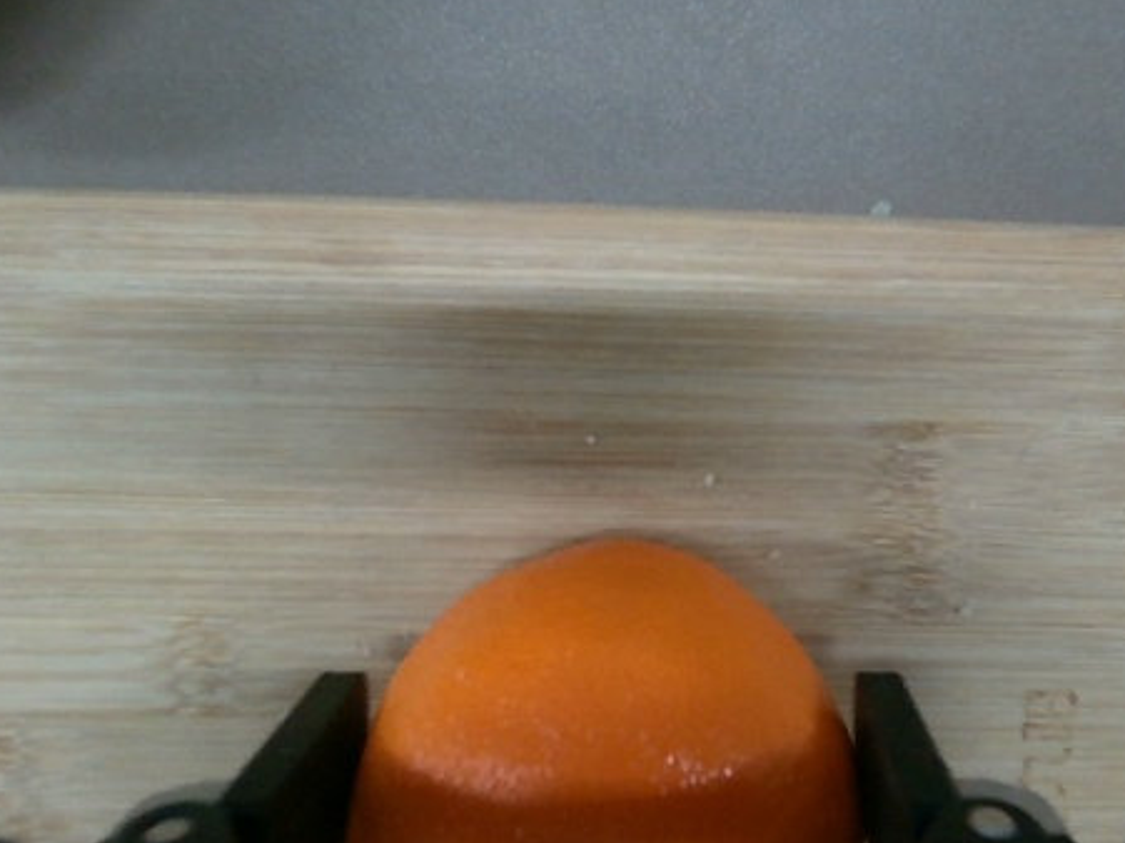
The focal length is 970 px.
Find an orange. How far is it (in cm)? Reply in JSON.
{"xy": [609, 746], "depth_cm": 12.1}
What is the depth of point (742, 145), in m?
0.174
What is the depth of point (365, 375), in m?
0.162
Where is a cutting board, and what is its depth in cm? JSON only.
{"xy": [205, 442], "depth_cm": 16.2}
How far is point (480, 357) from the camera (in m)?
0.162
